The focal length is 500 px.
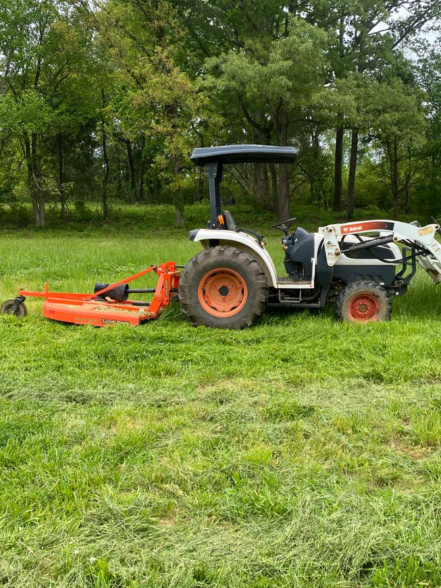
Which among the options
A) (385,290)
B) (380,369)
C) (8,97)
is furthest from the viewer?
(8,97)

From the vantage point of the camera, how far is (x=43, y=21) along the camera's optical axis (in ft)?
75.7

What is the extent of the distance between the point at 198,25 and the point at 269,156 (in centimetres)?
1801

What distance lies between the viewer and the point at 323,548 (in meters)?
2.05

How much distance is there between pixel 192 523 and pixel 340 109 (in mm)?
17924

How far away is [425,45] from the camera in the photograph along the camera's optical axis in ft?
85.6

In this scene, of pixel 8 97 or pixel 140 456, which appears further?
pixel 8 97

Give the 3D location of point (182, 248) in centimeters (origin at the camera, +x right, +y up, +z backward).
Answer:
(-99, 119, -1342)

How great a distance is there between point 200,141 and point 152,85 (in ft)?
8.73

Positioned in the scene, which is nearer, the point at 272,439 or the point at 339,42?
the point at 272,439

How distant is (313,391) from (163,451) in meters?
1.47

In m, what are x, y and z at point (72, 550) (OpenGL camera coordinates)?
(-0.63, -1.10, -2.08)

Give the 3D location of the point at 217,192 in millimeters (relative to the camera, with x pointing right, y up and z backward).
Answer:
(-28, 1255, -6375)

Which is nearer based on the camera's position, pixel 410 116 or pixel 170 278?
pixel 170 278

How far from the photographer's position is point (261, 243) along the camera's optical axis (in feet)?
21.1

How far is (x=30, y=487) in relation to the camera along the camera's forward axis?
2.55 metres

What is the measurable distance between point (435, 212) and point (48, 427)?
27.5 meters

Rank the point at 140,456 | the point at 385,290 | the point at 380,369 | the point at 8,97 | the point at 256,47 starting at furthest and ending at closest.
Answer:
the point at 8,97
the point at 256,47
the point at 385,290
the point at 380,369
the point at 140,456

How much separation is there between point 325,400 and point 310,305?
259cm

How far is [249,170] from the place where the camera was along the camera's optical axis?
26909 millimetres

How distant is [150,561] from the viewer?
200cm

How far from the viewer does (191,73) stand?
2193cm

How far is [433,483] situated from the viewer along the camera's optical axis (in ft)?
8.21
